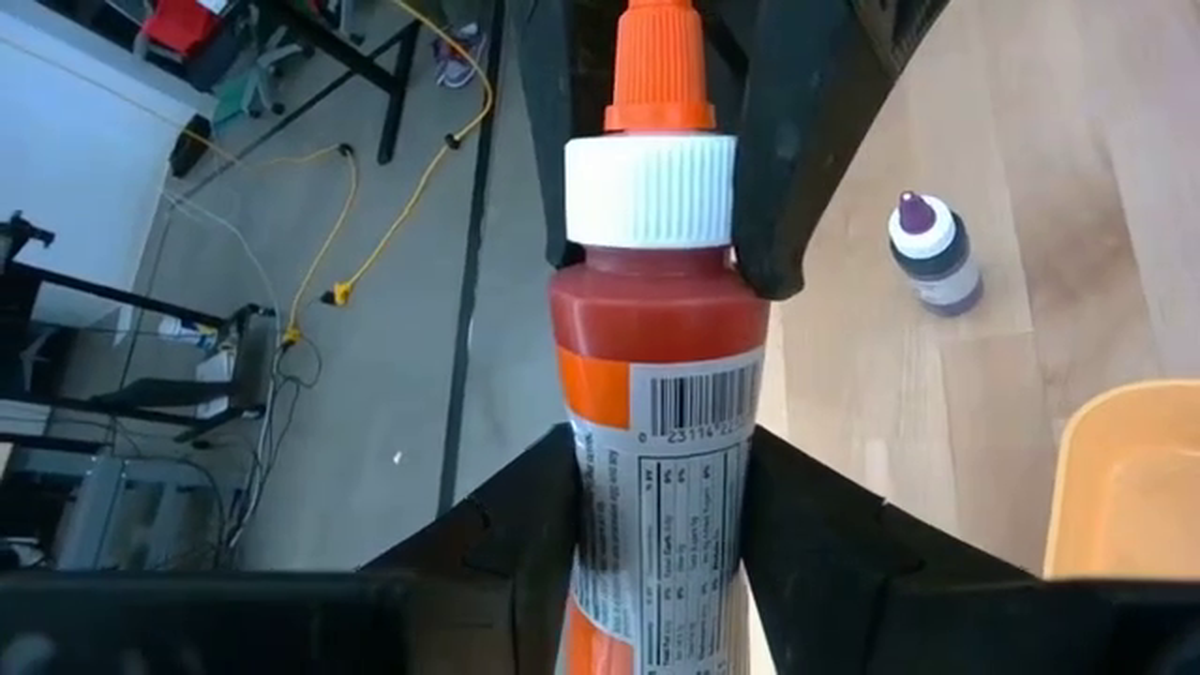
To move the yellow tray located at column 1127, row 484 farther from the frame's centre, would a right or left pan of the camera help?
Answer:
Left
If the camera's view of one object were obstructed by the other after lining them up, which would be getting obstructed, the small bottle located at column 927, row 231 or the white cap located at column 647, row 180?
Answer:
The small bottle
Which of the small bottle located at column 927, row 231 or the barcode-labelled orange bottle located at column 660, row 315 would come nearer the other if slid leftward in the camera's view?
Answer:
The small bottle
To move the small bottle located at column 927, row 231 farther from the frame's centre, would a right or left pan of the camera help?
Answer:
Left
